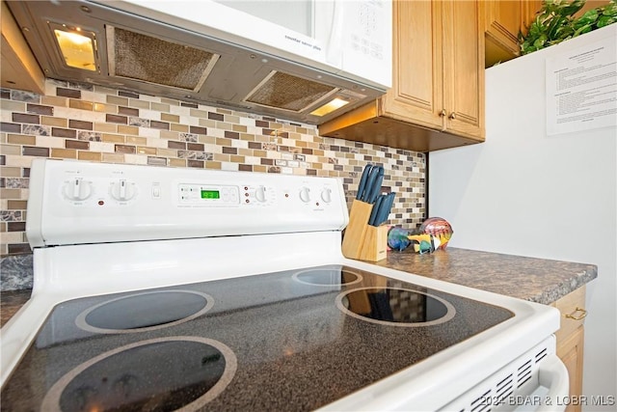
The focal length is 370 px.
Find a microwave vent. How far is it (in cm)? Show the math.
Pixel: (157, 60)
Edge pixels: (107, 46), (209, 72)
Size in pixels = √((209 - 107)² + (72 - 46)²) = 105 px
Actual size ≈ 20.5 cm
Depth = focal length × actual size / size in pixels = 370 × 20.5 / 105 = 72.2 cm
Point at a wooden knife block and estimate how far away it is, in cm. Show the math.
Pixel: (363, 235)
Edge pixels: (356, 200), (370, 260)
Size in pixels = √((370 - 356)² + (260 - 200)²) = 62 px
Actual size ≈ 16.8 cm
Depth = focal length × actual size / size in pixels = 370 × 16.8 / 62 = 100.3 cm
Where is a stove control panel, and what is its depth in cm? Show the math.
Pixel: (174, 203)
Edge pixels: (29, 203), (344, 203)
Size in pixels = 344 - 29 = 315 px
Actual size ≈ 63.5 cm
Depth = focal length × actual size / size in pixels = 370 × 63.5 / 315 = 74.6 cm
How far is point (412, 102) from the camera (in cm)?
98.8
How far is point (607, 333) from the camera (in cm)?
94.9
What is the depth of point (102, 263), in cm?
69.8
